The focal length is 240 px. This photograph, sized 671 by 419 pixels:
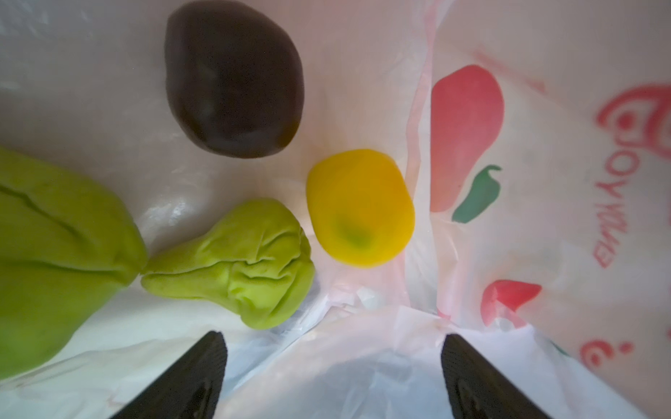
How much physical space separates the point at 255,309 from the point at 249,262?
0.03m

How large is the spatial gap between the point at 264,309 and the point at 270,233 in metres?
0.04

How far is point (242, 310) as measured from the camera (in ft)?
0.42

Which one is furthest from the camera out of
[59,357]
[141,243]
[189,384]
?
[59,357]

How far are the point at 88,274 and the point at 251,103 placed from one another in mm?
79

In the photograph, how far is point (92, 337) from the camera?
0.13 meters

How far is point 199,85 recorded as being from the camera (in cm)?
9.0

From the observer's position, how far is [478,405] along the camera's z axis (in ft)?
0.24

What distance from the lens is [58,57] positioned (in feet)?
0.30

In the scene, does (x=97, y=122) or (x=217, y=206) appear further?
(x=217, y=206)

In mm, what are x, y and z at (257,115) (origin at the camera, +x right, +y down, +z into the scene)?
(-31, -35, 96)

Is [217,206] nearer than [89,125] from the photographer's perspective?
No

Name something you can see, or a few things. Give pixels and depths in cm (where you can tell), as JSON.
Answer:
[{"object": "yellow lemon", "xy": [358, 207]}, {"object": "dark purple fruit", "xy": [233, 77], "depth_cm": 8.9}]

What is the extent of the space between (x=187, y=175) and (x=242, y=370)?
0.548 ft

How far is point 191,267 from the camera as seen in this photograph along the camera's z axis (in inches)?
4.96

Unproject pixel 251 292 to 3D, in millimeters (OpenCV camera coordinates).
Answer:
(-43, 39, 122)

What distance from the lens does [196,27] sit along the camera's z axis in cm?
8.6

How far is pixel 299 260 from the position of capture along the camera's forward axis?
140mm
